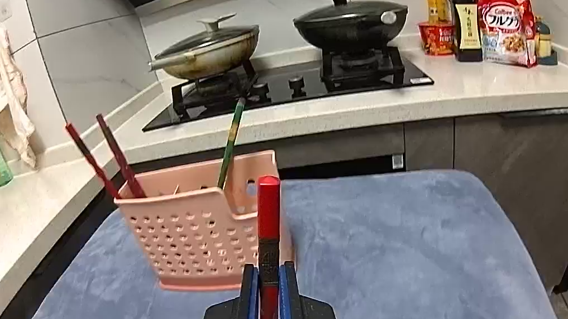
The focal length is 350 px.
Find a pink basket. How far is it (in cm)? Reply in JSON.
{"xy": [198, 237], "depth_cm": 38.1}
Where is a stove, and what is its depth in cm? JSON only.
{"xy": [340, 73], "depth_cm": 88.8}
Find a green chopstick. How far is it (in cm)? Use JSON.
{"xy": [229, 151], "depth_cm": 35.5}
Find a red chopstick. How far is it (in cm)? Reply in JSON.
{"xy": [74, 134], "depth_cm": 31.9}
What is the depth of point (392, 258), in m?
0.401
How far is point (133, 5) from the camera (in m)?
1.075
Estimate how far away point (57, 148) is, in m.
0.830
